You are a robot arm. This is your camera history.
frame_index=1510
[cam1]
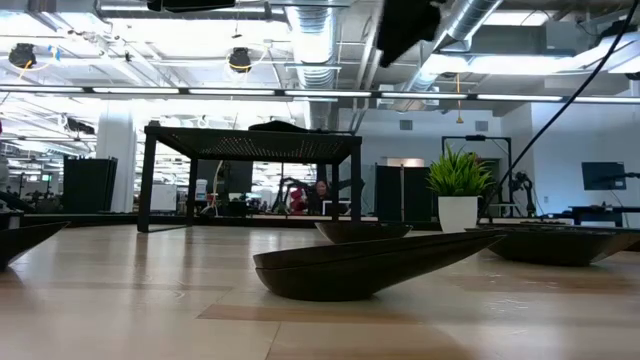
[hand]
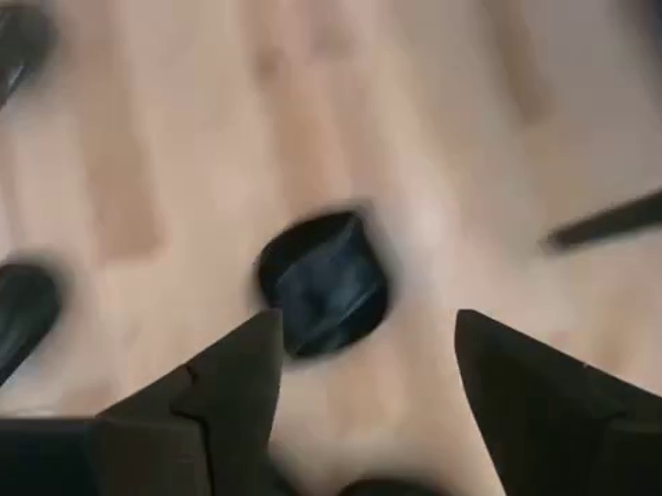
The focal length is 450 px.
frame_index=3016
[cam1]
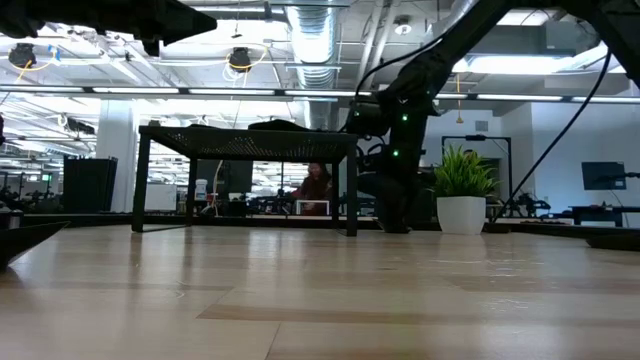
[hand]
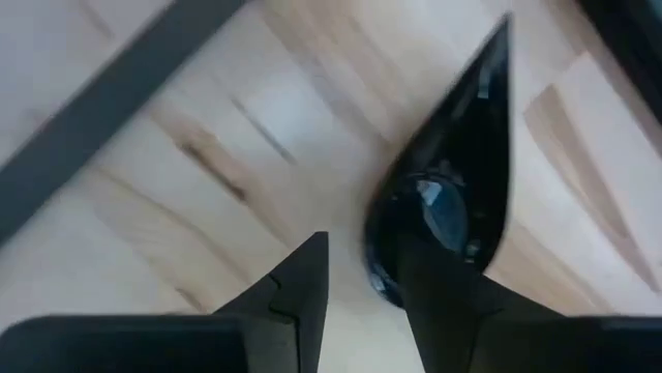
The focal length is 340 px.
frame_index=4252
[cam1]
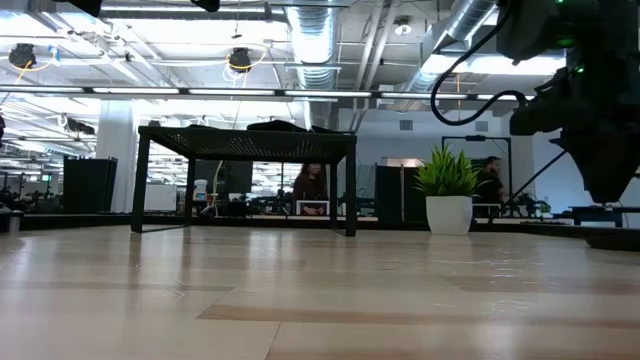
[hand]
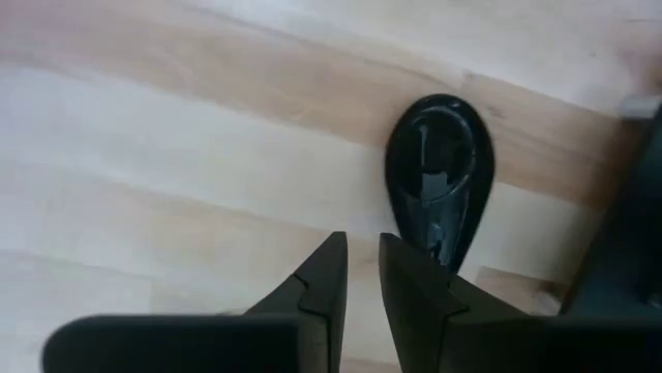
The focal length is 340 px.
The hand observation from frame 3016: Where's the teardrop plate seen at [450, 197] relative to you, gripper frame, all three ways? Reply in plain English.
The hand-frame displacement from the fingertips to the teardrop plate seen at [450, 197] is 0.030 m to the right, 0.012 m up and 0.012 m forward.
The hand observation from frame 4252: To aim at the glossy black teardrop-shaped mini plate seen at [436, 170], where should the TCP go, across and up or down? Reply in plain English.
For the TCP to aim directly at the glossy black teardrop-shaped mini plate seen at [436, 170], the required in-plane correction is 0.034 m to the right and 0.011 m up.
